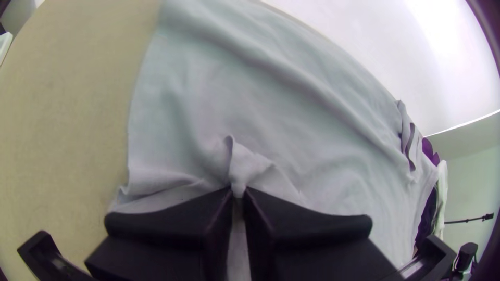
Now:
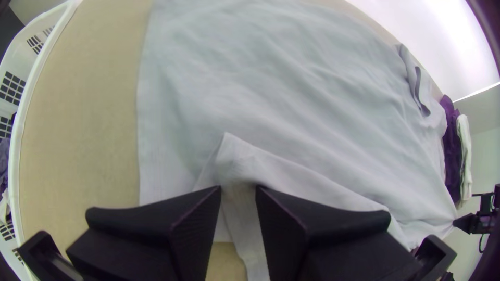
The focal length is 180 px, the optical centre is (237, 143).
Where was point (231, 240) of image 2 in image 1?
out of view
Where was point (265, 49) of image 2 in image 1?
[172, 159]
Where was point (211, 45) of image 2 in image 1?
[99, 153]
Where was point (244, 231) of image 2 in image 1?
out of view
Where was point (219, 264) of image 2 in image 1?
out of view
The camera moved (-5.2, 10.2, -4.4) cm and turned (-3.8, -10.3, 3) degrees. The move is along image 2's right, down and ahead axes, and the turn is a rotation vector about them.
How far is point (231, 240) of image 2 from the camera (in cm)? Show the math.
Match in image 1: out of view, so can't triangulate
Estimated depth ≈ 13.1 cm
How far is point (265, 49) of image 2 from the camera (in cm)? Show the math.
Match in image 1: (172, 159)
Lens distortion: too large to triangulate
Estimated depth ≈ 16.6 cm
